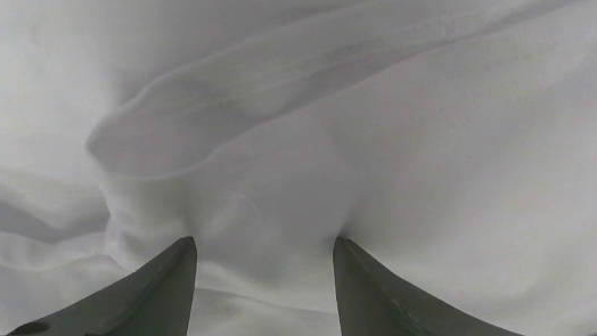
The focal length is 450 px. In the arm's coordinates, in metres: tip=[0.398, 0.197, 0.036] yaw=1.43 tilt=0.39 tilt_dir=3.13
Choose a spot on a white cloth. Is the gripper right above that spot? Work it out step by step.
White cloth: at (117, 92)
Where the gripper would land: (260, 238)
Error right in the picture: about -0.047 m
Error up in the picture: about 0.047 m
Picture right, in the arm's axes = (cos(yaw), sin(yaw)) = (cos(1.43), sin(1.43)) = (0.140, 0.990)
Picture up, in the arm's axes = (-sin(yaw), cos(yaw)) = (-0.990, 0.140)
Move = error right * picture right + error up * picture up = -0.047 * (0.140, 0.990) + 0.047 * (-0.990, 0.140) = (-0.053, -0.040) m
Target = tip + move = (0.398, 0.197) + (-0.053, -0.040) = (0.345, 0.157) m
Length of the move = sqrt((-0.053)^2 + (-0.040)^2) = 0.066 m
Lined up (within 0.02 m)? 0.066 >= 0.02, so no
